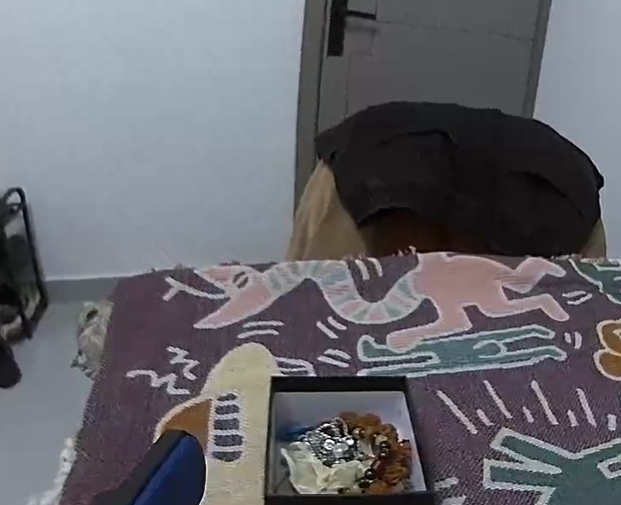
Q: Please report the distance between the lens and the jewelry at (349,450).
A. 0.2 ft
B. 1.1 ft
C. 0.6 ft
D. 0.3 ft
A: B
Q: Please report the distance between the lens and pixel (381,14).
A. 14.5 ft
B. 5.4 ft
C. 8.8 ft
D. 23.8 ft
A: B
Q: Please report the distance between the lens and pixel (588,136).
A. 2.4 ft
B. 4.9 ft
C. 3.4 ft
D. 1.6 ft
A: B
